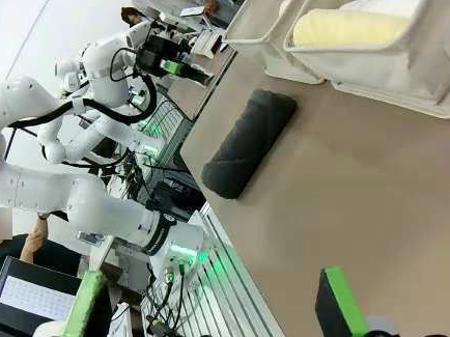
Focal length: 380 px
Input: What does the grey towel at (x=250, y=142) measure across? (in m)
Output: 0.081m
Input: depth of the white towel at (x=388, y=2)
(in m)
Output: 0.424m
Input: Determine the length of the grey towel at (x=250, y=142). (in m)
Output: 0.213m
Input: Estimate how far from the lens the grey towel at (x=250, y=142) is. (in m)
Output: 0.662m
